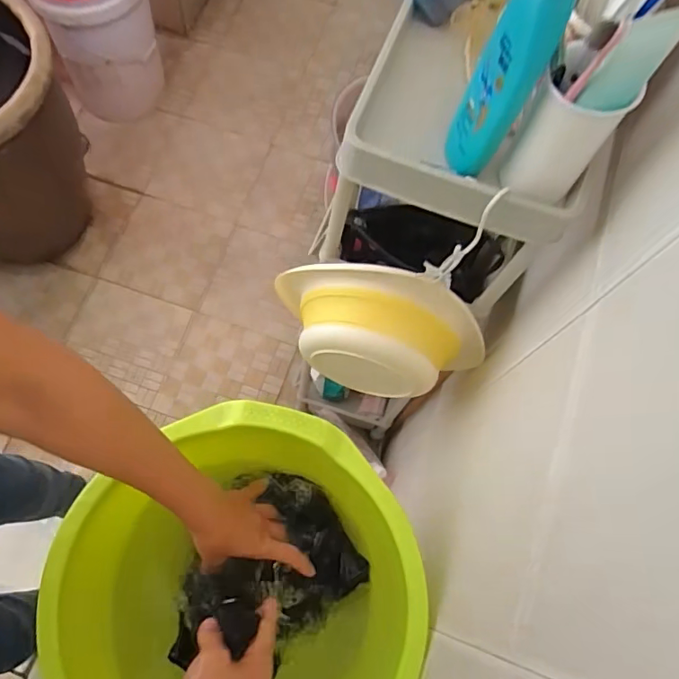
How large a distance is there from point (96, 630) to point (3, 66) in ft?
4.338

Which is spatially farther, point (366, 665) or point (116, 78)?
point (116, 78)

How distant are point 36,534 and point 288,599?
2.259m

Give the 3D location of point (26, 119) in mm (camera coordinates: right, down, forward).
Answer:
(-641, -438, 1045)

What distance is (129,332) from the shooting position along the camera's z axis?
4.934ft

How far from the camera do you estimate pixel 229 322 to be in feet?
5.128

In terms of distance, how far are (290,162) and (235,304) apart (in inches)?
22.53

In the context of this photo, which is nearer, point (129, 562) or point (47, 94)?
point (129, 562)

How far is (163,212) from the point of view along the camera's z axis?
1.713 meters

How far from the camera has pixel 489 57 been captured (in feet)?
1.484

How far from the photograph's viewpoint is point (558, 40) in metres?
0.409

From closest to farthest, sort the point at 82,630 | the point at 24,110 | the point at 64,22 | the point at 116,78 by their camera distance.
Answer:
the point at 82,630
the point at 24,110
the point at 64,22
the point at 116,78

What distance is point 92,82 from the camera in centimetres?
169.3

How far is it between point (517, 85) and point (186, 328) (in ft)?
4.130

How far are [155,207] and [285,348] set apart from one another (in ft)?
2.170

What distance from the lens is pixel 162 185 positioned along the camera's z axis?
68.45 inches

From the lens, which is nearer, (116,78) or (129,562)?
(129,562)

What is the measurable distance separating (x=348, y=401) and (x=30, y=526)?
1.847m

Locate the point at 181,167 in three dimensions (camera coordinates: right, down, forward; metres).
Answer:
(-0.548, -0.564, 1.778)

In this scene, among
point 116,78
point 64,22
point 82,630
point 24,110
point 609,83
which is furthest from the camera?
point 116,78

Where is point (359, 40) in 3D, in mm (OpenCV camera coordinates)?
(47, -1028, 2015)

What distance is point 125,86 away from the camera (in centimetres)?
167.3

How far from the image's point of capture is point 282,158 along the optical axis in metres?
1.855
